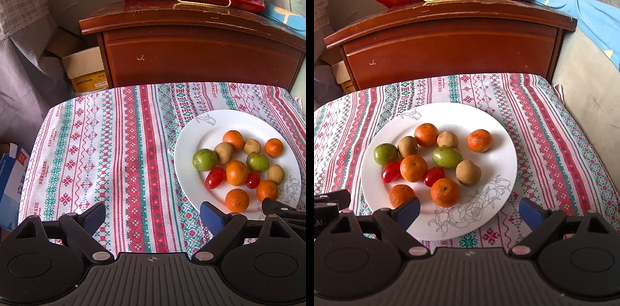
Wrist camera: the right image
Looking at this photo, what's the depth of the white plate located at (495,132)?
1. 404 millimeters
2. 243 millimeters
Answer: 2.
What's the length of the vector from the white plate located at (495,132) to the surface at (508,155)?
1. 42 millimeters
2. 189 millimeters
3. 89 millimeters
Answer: 1.
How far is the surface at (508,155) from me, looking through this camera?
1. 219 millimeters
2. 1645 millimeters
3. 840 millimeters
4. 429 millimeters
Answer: 1.
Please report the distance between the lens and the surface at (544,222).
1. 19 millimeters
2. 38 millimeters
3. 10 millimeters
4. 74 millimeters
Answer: 4.
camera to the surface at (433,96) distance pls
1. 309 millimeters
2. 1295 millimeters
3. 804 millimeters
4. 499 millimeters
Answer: 1.
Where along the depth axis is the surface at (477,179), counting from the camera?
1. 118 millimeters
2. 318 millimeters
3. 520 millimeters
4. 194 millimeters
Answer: 4.
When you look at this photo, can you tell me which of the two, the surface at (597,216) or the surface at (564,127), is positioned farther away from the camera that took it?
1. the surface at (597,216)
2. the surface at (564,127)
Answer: 2.
